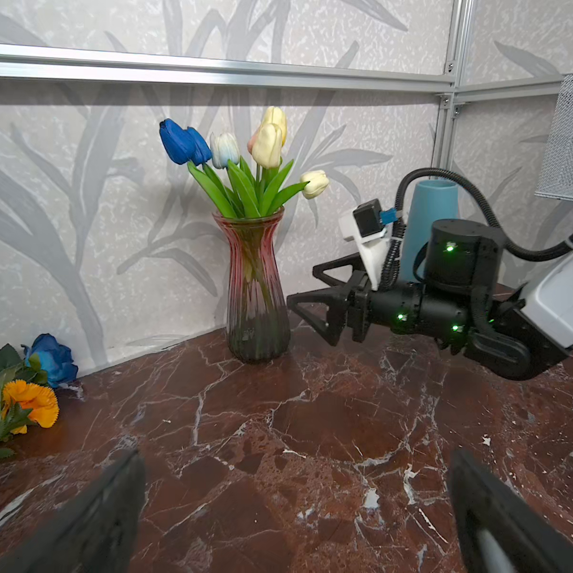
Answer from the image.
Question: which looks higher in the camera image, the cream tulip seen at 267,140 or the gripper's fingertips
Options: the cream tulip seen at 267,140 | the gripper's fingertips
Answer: the cream tulip seen at 267,140

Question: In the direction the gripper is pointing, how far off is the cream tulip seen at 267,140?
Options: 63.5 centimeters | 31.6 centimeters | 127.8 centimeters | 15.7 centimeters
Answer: 31.6 centimeters

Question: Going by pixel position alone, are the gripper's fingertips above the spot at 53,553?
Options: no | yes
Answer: yes

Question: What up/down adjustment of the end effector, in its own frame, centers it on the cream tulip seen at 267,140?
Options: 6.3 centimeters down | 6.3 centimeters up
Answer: 6.3 centimeters up

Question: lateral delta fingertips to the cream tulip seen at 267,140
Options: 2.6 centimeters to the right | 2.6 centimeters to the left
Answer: 2.6 centimeters to the left

